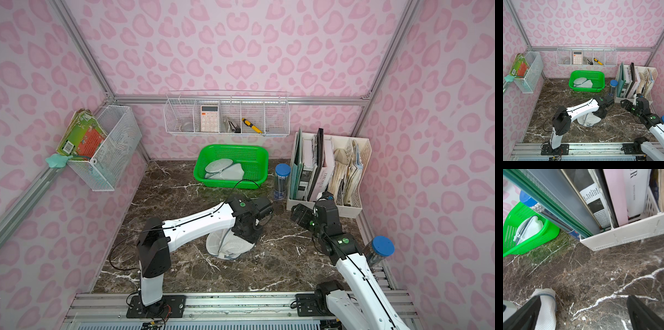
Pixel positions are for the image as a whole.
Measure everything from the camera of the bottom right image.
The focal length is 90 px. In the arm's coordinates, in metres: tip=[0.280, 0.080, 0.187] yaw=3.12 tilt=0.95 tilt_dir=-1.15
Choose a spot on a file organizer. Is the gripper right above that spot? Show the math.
File organizer: pixel (636, 234)
Spot straight below the gripper: (617, 292)
Gap right in the image ~ 0.066 m
Gap up in the image ~ 0.122 m
Image right, in the arm's axes = (cos(yaw), sin(yaw)) = (cos(3.12), sin(3.12)) = (-1.000, 0.022)
Image up, in the arm's axes = (-sin(yaw), cos(yaw)) = (-0.022, -1.000)
Move = gap right * image right + gap up * image up = 0.066 * (-1.000, 0.022) + 0.122 * (-0.022, -1.000) = (-0.069, -0.121) m
Goal = tip + move = (0.280, 0.080) + (-0.069, -0.121) = (0.211, -0.041) m
Length of the move = sqrt((-0.069)**2 + (-0.121)**2) = 0.139 m
Lined up (within 0.02 m)? 0.139 >= 0.02, so no
